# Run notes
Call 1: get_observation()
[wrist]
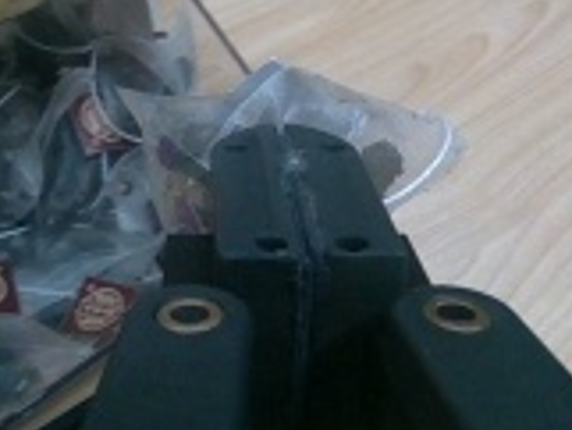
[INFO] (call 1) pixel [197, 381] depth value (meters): 0.07
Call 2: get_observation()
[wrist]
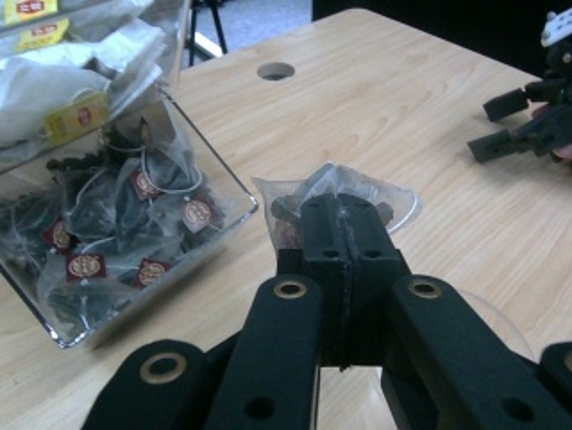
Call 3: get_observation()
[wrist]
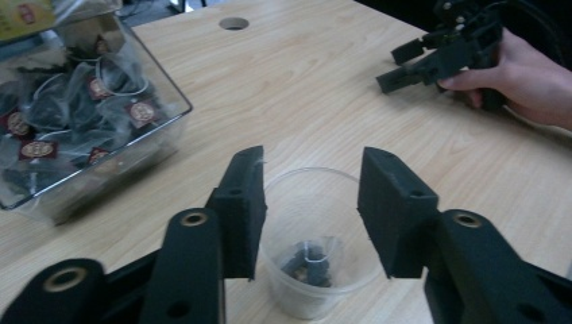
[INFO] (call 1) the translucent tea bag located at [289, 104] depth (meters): 0.15
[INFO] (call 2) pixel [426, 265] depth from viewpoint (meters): 0.30
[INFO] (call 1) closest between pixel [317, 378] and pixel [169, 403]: pixel [169, 403]
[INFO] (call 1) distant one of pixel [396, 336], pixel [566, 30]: pixel [566, 30]
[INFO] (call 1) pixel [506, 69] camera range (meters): 0.39
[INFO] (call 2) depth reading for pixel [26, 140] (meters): 0.19
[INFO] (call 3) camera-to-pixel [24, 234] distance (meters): 0.23
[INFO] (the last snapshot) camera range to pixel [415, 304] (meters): 0.21
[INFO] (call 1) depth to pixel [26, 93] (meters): 0.23
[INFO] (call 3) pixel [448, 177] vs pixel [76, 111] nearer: pixel [76, 111]
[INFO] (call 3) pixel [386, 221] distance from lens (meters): 0.09
